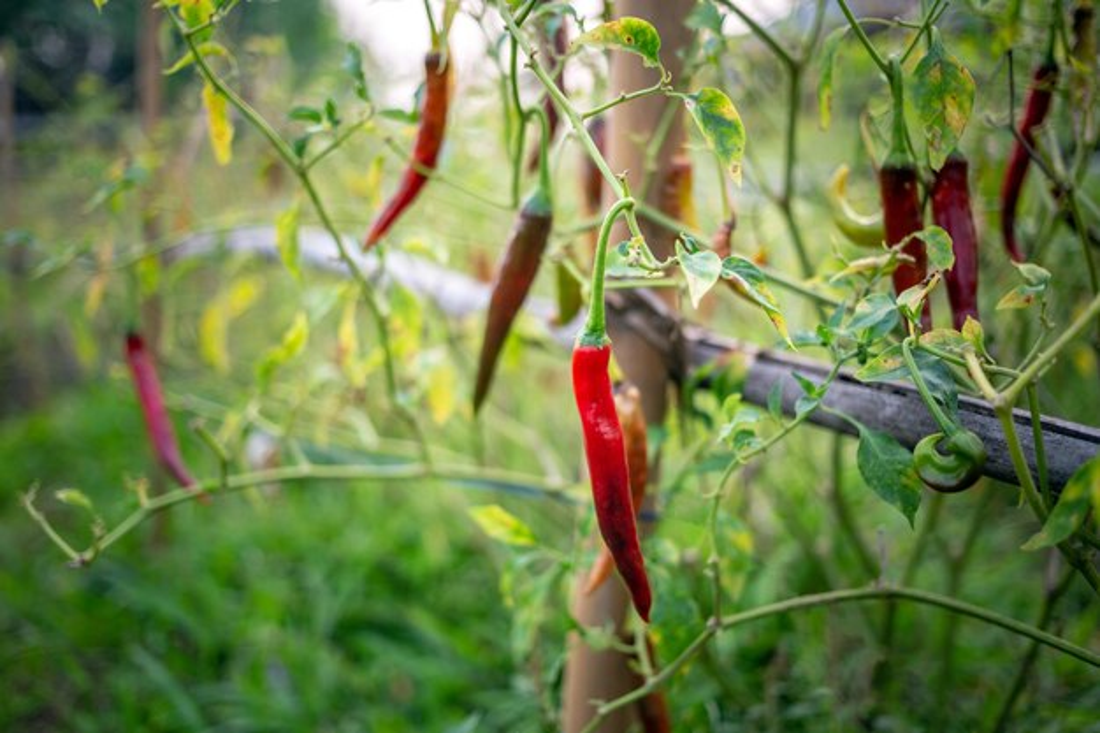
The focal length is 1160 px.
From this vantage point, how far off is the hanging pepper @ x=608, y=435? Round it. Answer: 37 cm.
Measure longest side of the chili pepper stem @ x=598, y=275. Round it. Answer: 5 cm.
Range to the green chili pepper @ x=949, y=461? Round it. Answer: 36 cm.
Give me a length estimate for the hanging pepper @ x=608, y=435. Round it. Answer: 13 cm.
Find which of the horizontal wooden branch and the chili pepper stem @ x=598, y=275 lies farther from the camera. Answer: The horizontal wooden branch.
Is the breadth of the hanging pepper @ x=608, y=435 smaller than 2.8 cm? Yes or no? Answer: Yes.
